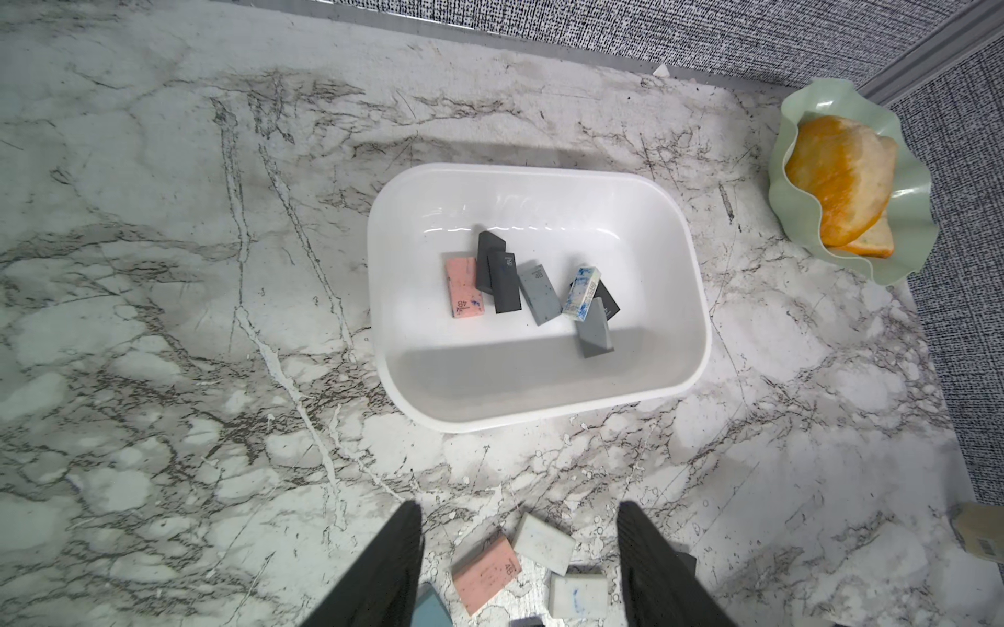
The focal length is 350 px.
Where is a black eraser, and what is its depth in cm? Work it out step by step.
Position in the image: (500, 259)
Edges: (500, 251), (509, 311)
Span in pixels = √((509 - 500)² + (311 - 251)²) = 61 px
True span ≈ 4.4 cm
Depth = focal length × true span / span in pixels = 350 × 4.4 / 61 = 25.2 cm
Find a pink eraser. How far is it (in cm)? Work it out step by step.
Position in the image: (486, 576)
Edges: (475, 560), (500, 591)
Span in pixels = √((500 - 475)² + (591 - 560)²) = 40 px
True span ≈ 2.6 cm
Depth = focal length × true span / span in pixels = 350 × 2.6 / 40 = 22.8 cm
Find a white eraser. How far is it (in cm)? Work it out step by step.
Position in the image: (542, 543)
Edges: (516, 530), (570, 558)
Span in pixels = √((570 - 516)² + (558 - 530)²) = 61 px
True span ≈ 4.5 cm
Depth = focal length × true span / span in pixels = 350 × 4.5 / 61 = 25.8 cm
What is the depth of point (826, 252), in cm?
35.6
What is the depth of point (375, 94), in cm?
29.0
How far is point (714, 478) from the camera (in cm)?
31.5
